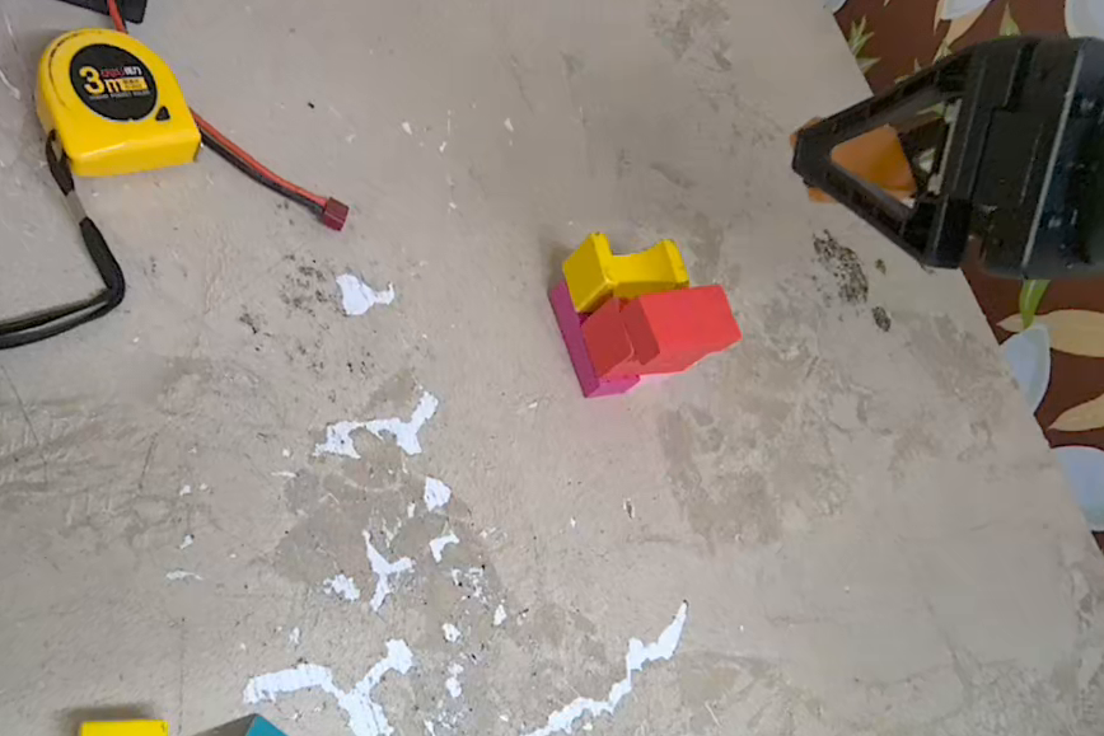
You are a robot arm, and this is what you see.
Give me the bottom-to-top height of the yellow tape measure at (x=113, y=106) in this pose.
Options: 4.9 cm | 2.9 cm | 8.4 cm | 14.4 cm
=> 2.9 cm
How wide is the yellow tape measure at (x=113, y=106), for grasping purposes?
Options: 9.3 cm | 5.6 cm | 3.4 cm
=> 5.6 cm
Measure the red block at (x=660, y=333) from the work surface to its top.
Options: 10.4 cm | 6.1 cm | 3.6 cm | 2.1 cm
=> 6.1 cm
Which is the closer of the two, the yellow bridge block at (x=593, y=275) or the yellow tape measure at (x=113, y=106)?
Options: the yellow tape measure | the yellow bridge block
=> the yellow tape measure
